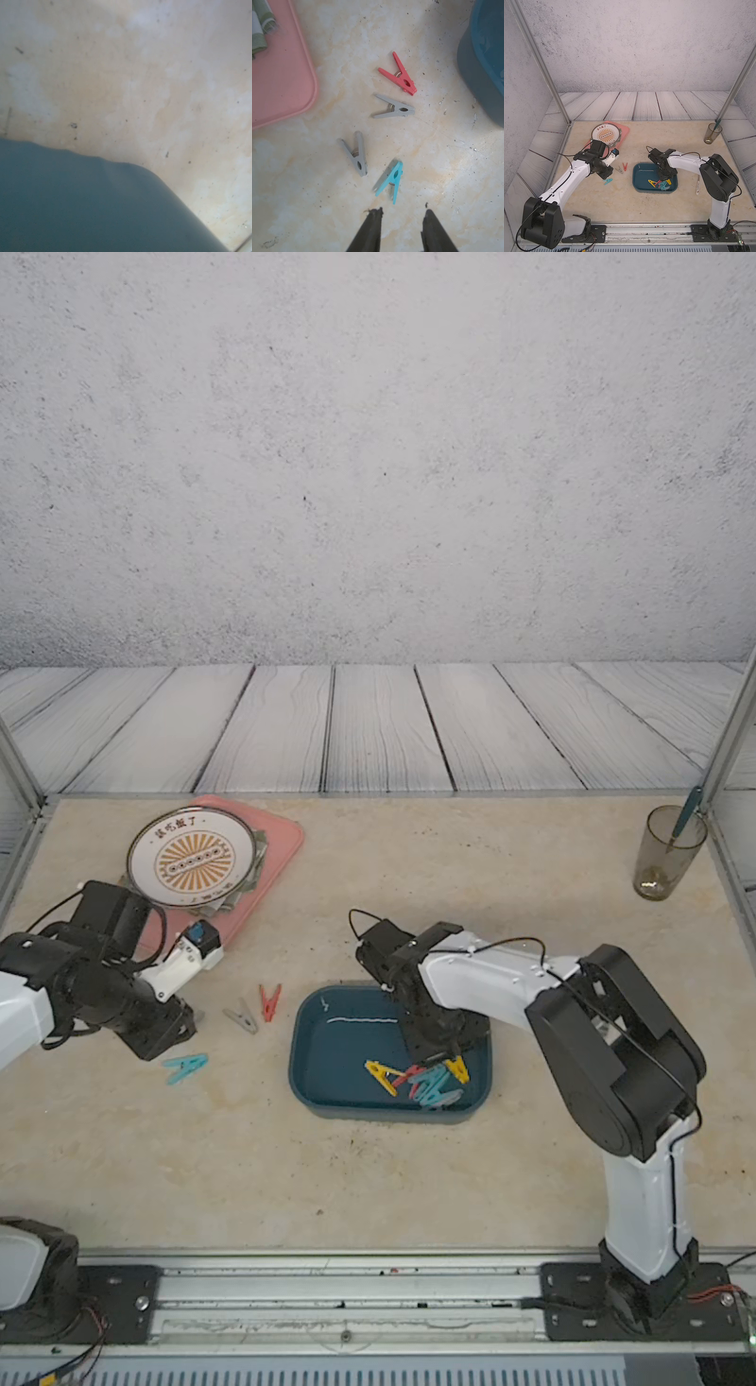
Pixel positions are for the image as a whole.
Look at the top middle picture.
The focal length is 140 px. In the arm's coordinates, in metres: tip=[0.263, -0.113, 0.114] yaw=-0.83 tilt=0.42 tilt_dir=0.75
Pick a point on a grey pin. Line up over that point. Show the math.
Grey pin: pixel (358, 154)
Going straight down, the gripper lands at: (397, 169)
Error right in the image ≈ -0.053 m
Error up in the image ≈ 0.017 m
Image right, in the arm's axes = (cos(yaw), sin(yaw)) = (cos(-0.83), sin(-0.83)) = (0.675, -0.738)
Image up, in the arm's axes = (-sin(yaw), cos(yaw)) = (0.738, 0.675)
Move = error right × image right + error up × image up = -0.053 × (0.675, -0.738) + 0.017 × (0.738, 0.675) = (-0.023, 0.051) m
Goal = tip + move = (0.263, -0.113) + (-0.023, 0.051) = (0.240, -0.062) m
Length of the move = √((-0.023)² + 0.051²) = 0.056 m
Lined up to begin with (within 0.02 m)? 0.056 ≥ 0.02, so no
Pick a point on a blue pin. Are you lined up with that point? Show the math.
Blue pin: pixel (390, 181)
Going straight down, the gripper lands at: (397, 169)
Error right in the image ≈ -0.009 m
Error up in the image ≈ -0.016 m
Image right, in the arm's axes = (cos(yaw), sin(yaw)) = (cos(-0.83), sin(-0.83)) = (0.675, -0.738)
Image up, in the arm's axes = (-sin(yaw), cos(yaw)) = (0.738, 0.675)
Move = error right × image right + error up × image up = -0.009 × (0.675, -0.738) + (-0.016) × (0.738, 0.675) = (-0.018, -0.004) m
Goal = tip + move = (0.263, -0.113) + (-0.018, -0.004) = (0.245, -0.117) m
Length of the move = √((-0.018)² + (-0.004)²) = 0.018 m
Lined up (within 0.02 m)? 0.018 < 0.02, so yes
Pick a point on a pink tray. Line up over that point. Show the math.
Pink tray: pixel (256, 87)
Going straight down, the gripper lands at: (397, 169)
Error right in the image ≈ -0.188 m
Error up in the image ≈ 0.103 m
Image right, in the arm's axes = (cos(yaw), sin(yaw)) = (cos(-0.83), sin(-0.83)) = (0.675, -0.738)
Image up, in the arm's axes = (-sin(yaw), cos(yaw)) = (0.738, 0.675)
Move = error right × image right + error up × image up = -0.188 × (0.675, -0.738) + 0.103 × (0.738, 0.675) = (-0.051, 0.208) m
Goal = tip + move = (0.263, -0.113) + (-0.051, 0.208) = (0.212, 0.095) m
Length of the move = √((-0.051)² + 0.208²) = 0.214 m
Lined up to begin with (within 0.02 m)? 0.214 ≥ 0.02, so no
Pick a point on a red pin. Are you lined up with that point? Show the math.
Red pin: pixel (398, 73)
Going straight down, the gripper lands at: (397, 169)
Error right in the image ≈ 0.003 m
Error up in the image ≈ 0.118 m
Image right, in the arm's axes = (cos(yaw), sin(yaw)) = (cos(-0.83), sin(-0.83)) = (0.675, -0.738)
Image up, in the arm's axes = (-sin(yaw), cos(yaw)) = (0.738, 0.675)
Move = error right × image right + error up × image up = 0.003 × (0.675, -0.738) + 0.118 × (0.738, 0.675) = (0.089, 0.077) m
Goal = tip + move = (0.263, -0.113) + (0.089, 0.077) = (0.352, -0.036) m
Length of the move = √(0.089² + 0.077²) = 0.118 m
Lined up (within 0.02 m)? 0.118 ≥ 0.02, so no
